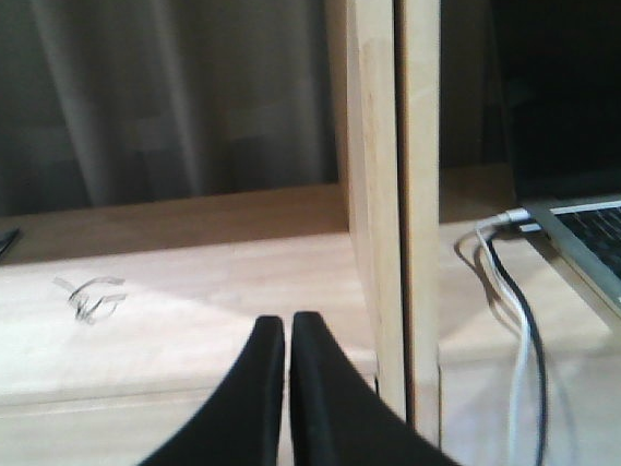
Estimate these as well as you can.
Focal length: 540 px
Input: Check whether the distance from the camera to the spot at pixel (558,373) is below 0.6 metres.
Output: Yes
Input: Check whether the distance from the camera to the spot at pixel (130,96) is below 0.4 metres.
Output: No
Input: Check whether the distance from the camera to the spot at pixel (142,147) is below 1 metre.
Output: Yes
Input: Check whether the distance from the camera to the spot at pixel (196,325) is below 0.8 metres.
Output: Yes
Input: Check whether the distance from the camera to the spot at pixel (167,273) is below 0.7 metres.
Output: Yes
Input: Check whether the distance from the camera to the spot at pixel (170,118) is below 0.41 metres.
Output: No
